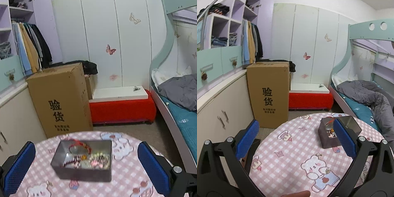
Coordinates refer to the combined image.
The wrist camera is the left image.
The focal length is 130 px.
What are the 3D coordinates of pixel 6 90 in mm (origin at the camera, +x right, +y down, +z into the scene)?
(-753, -78, 850)

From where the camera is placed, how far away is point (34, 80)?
0.94m

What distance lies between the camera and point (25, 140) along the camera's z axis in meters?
0.90

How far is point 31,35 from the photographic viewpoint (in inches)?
42.96

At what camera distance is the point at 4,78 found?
820 millimetres

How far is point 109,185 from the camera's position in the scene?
10.15 inches

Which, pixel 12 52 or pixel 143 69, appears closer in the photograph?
pixel 12 52

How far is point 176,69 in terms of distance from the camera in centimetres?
146.2

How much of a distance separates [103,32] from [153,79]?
32.33 inches

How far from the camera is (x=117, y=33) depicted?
1378 millimetres

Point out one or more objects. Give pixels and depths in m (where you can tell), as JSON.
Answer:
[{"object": "red cord", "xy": [81, 144]}, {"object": "cardboard box", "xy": [61, 100], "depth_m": 1.015}, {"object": "cabinet doors", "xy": [3, 137], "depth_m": 0.660}]

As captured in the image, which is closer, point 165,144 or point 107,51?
point 165,144

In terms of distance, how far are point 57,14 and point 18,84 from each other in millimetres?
995

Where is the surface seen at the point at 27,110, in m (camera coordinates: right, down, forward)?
(-0.612, 0.096, 0.980)

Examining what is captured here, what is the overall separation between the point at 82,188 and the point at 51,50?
152.2cm

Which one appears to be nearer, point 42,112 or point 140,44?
point 42,112

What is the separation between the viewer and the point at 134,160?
1.038ft

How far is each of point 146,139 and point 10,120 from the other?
4.291 feet
